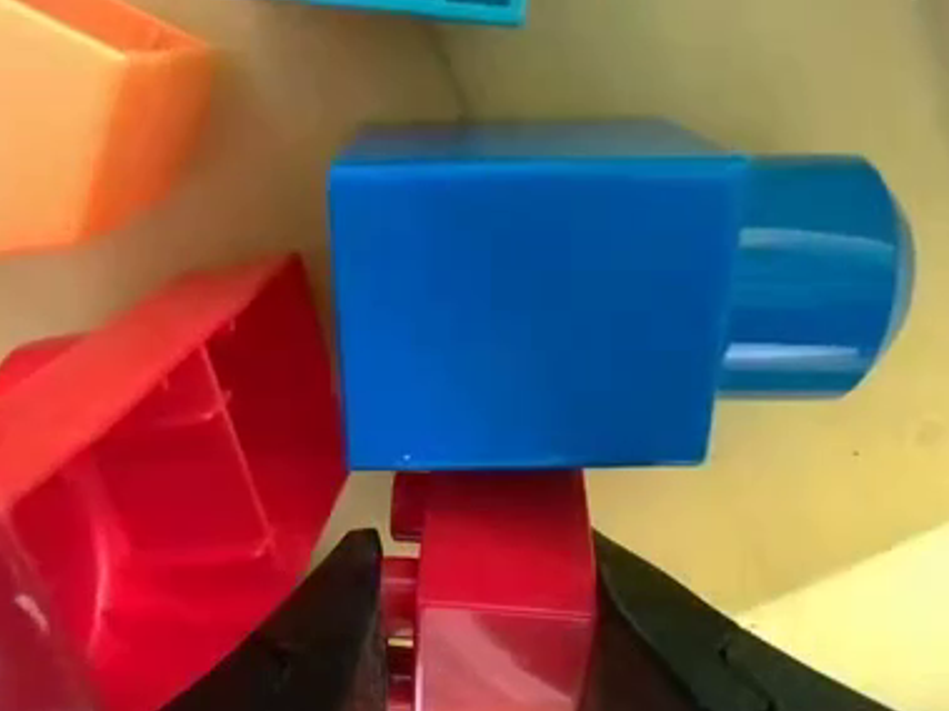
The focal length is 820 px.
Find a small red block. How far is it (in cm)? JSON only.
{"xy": [484, 614], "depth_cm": 8.4}
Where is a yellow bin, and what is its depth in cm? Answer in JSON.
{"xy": [862, 531], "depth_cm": 12.5}
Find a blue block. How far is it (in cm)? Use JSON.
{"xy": [549, 289], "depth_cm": 7.5}
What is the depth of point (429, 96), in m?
0.100
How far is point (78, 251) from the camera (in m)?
0.111
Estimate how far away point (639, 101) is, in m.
0.098
